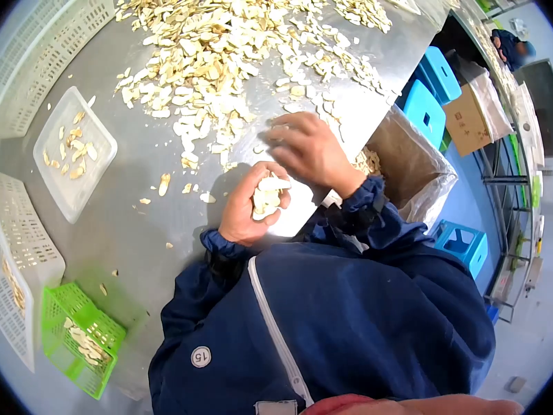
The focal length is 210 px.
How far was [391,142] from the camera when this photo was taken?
67.8cm

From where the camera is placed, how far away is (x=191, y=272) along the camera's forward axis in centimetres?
31.3

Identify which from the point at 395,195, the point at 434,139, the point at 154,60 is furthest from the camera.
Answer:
the point at 395,195

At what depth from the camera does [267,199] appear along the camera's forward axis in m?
0.30

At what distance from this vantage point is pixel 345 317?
6.44 inches

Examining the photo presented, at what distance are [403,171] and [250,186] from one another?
705 mm

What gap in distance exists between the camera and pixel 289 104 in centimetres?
37.4

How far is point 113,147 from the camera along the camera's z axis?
11.34 inches

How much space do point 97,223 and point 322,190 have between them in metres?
0.45

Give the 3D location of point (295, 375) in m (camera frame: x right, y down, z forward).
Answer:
(0.017, 0.150, 0.145)

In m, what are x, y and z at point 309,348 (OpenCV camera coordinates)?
(0.029, 0.124, 0.156)

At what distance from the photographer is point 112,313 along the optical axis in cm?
32.5

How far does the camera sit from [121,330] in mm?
310

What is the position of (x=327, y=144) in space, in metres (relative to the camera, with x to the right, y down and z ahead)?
(0.081, -0.098, 0.318)

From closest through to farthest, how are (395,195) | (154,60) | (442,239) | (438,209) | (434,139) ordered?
(154,60)
(438,209)
(434,139)
(395,195)
(442,239)

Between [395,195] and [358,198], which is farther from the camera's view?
[395,195]

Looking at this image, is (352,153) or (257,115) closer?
(257,115)

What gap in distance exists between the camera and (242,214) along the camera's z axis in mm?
303

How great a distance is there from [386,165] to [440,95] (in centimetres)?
59.6

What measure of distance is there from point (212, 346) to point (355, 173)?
32.9 centimetres

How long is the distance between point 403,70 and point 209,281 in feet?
2.24

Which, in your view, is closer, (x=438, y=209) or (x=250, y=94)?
(x=250, y=94)

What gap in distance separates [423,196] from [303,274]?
557 millimetres
